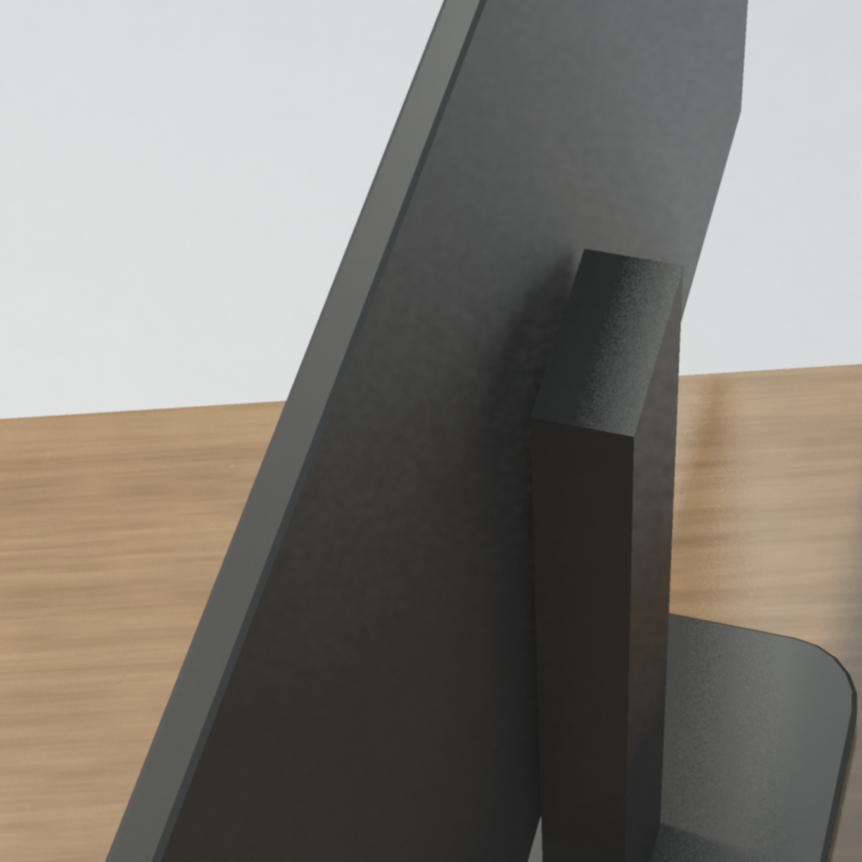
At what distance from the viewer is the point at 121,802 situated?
89.3 cm

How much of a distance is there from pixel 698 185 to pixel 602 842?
22.8cm

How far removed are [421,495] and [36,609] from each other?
0.44m

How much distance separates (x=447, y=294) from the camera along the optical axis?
1.703 feet

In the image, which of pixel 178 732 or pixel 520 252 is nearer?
pixel 178 732

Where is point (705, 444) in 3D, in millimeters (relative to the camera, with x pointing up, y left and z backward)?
(-5, -100, -976)

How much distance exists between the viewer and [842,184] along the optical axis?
1.96m

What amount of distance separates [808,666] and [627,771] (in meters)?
0.17

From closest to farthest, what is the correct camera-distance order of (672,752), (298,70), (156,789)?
1. (156,789)
2. (672,752)
3. (298,70)

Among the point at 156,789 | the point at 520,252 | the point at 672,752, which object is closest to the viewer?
the point at 156,789

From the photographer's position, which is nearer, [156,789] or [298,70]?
[156,789]

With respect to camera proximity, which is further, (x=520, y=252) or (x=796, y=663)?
(x=796, y=663)

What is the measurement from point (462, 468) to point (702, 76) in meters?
0.31

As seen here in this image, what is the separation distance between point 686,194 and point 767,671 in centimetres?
16.8

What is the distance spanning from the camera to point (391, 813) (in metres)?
0.56

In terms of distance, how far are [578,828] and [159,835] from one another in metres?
0.39

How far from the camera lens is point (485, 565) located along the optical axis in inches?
24.25

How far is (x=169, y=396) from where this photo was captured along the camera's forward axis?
1866mm

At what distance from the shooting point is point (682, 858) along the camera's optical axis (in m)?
0.86

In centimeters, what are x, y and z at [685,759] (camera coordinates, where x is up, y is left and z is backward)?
(-10.8, -8.4, -88.2)

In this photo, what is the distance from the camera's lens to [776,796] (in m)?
0.87

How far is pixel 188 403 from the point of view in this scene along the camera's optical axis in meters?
1.86

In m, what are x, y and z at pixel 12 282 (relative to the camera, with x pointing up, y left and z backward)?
(0.108, 0.303, -1.939)
